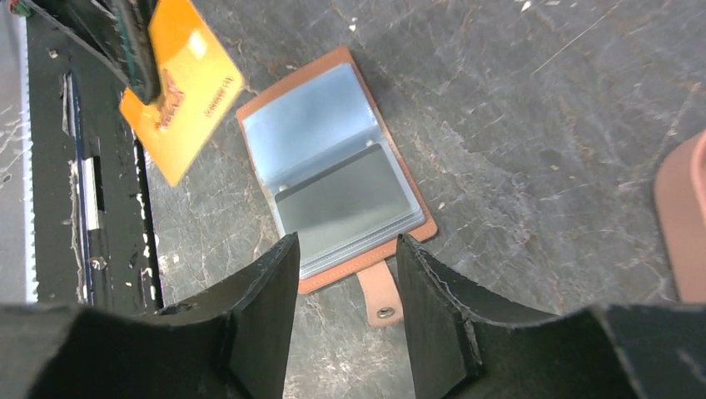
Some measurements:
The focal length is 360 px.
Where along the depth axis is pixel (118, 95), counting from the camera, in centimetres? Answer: 33.9 cm.
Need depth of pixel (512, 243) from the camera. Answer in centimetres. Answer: 22.5 cm.
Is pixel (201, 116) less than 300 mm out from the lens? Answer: Yes.
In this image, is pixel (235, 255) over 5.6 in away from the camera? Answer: Yes.
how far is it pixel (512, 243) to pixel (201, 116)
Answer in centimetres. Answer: 19.2 cm.
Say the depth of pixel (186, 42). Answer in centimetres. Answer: 14.9 cm.
